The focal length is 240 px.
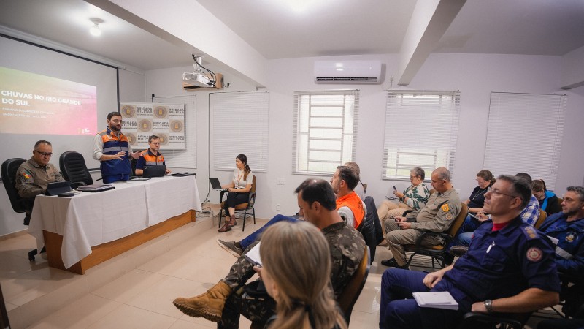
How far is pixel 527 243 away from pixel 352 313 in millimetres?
1432

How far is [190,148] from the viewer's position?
4.96 meters

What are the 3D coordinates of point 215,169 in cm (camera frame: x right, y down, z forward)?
(-155, 11, 482)

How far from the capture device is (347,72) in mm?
3805

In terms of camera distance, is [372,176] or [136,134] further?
[136,134]

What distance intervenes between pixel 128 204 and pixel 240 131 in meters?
2.36

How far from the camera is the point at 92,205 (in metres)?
2.29

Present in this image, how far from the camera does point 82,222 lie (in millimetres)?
2209

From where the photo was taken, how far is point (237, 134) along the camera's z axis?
4.61m

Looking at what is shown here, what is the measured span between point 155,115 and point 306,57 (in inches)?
127

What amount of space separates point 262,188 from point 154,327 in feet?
9.42

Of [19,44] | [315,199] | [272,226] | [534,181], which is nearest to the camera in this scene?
[272,226]

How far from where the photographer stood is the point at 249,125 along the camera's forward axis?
4531 mm

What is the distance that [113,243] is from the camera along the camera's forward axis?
8.38 feet

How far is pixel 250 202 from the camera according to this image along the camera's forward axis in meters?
4.00

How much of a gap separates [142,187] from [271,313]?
2.34m

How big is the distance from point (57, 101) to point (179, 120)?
1.80 metres

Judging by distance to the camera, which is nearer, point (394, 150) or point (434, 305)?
point (434, 305)

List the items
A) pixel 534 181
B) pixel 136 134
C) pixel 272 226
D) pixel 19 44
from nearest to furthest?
1. pixel 272 226
2. pixel 534 181
3. pixel 19 44
4. pixel 136 134

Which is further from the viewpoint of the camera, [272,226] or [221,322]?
[221,322]

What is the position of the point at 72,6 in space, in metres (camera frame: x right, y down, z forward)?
(-2.45, -1.76, 2.65)

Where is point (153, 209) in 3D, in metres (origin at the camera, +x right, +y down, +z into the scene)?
(-1.75, 0.57, 3.00)

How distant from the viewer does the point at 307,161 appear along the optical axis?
14.3 ft
